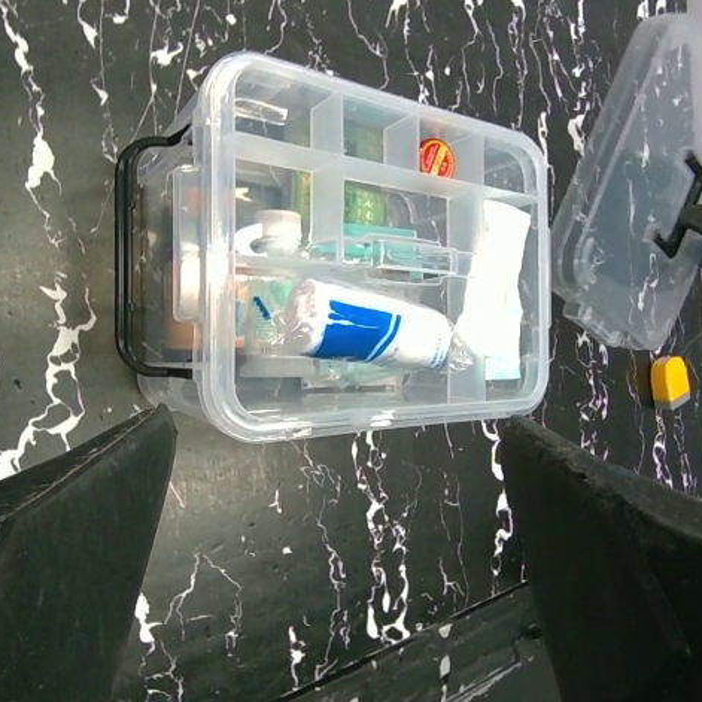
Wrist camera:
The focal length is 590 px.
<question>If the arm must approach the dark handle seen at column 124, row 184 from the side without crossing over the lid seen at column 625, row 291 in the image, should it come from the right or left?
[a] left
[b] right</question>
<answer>a</answer>
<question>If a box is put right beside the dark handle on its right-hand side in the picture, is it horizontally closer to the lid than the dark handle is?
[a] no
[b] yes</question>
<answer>b</answer>
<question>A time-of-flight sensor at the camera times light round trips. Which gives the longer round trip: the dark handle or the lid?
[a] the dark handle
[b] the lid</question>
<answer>b</answer>
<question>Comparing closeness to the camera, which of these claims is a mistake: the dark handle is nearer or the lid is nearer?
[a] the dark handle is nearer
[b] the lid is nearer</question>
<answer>b</answer>
